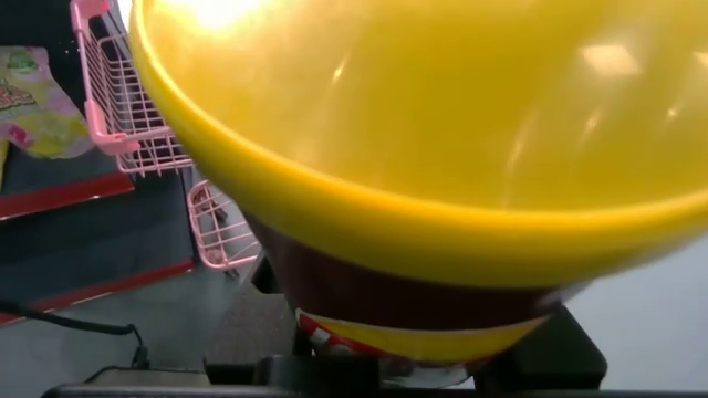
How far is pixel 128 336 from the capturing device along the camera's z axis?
1.025 m

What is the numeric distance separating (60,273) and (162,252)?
10.09 inches

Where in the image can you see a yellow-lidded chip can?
(419, 144)

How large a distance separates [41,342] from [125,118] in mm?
804

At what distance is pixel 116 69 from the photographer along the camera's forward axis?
62.4 cm

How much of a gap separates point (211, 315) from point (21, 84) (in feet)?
2.479

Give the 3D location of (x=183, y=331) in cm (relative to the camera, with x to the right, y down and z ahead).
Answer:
(-50.1, 38.6, 107.0)

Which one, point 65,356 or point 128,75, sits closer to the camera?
point 128,75

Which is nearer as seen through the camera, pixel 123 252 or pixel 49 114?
pixel 49 114

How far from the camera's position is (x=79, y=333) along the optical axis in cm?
100.8

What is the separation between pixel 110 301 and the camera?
1.074m

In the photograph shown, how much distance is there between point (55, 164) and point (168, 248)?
41.1 centimetres

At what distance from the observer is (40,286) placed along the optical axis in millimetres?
960

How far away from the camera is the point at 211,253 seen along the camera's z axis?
104.6 centimetres

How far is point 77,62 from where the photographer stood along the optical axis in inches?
24.20

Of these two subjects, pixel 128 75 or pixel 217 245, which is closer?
pixel 128 75

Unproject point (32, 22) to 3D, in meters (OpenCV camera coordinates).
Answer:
(-0.485, -0.270, 0.551)

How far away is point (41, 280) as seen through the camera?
965mm
